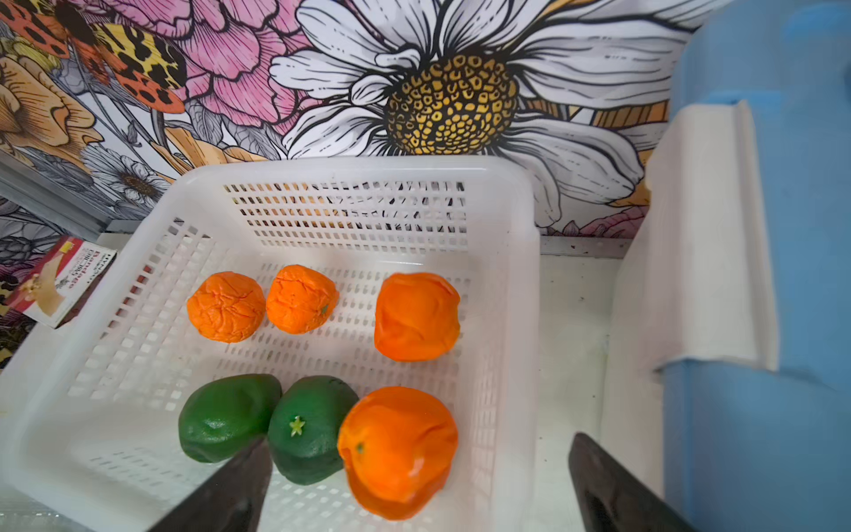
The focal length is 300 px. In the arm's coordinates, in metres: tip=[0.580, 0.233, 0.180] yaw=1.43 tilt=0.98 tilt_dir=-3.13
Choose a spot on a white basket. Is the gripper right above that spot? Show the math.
White basket: pixel (359, 218)
Where the gripper would land: (460, 449)
Gap right in the picture ≈ -0.090 m
Gap up in the picture ≈ 0.190 m
Picture right, in the arm's axes = (cos(yaw), sin(yaw)) = (cos(1.43), sin(1.43)) = (0.140, 0.990)
Picture up, in the arm's axes = (-sin(yaw), cos(yaw)) = (-0.990, 0.140)
Move = gap right * picture right + gap up * picture up = -0.090 * (0.140, 0.990) + 0.190 * (-0.990, 0.140) = (-0.201, -0.062) m
Target = tip + move = (0.580, 0.233) + (-0.201, -0.062) = (0.379, 0.171) m
Length of the move = sqrt((-0.201)^2 + (-0.062)^2) = 0.210 m
Lined up (within 0.02 m)? 0.210 >= 0.02, so no
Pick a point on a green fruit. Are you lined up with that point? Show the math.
Green fruit: pixel (226, 414)
Where the gripper would land: (460, 449)
Gap right in the picture ≈ -0.173 m
Gap up in the picture ≈ 0.020 m
Picture right, in the arm's axes = (cos(yaw), sin(yaw)) = (cos(1.43), sin(1.43)) = (0.140, 0.990)
Picture up, in the arm's axes = (-sin(yaw), cos(yaw)) = (-0.990, 0.140)
Move = gap right * picture right + gap up * picture up = -0.173 * (0.140, 0.990) + 0.020 * (-0.990, 0.140) = (-0.044, -0.168) m
Target = tip + move = (0.580, 0.233) + (-0.044, -0.168) = (0.536, 0.065) m
Length of the move = sqrt((-0.044)^2 + (-0.168)^2) = 0.174 m
Lined up (within 0.02 m)? 0.174 >= 0.02, so no
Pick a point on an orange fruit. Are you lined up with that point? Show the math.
Orange fruit: pixel (226, 307)
Where the gripper would land: (460, 449)
Gap right in the picture ≈ -0.215 m
Gap up in the picture ≈ 0.110 m
Picture right, in the arm's axes = (cos(yaw), sin(yaw)) = (cos(1.43), sin(1.43)) = (0.140, 0.990)
Picture up, in the arm's axes = (-sin(yaw), cos(yaw)) = (-0.990, 0.140)
Move = gap right * picture right + gap up * picture up = -0.215 * (0.140, 0.990) + 0.110 * (-0.990, 0.140) = (-0.139, -0.197) m
Target = tip + move = (0.580, 0.233) + (-0.139, -0.197) = (0.441, 0.036) m
Length of the move = sqrt((-0.139)^2 + (-0.197)^2) = 0.241 m
Lined up (within 0.02 m)? 0.241 >= 0.02, so no
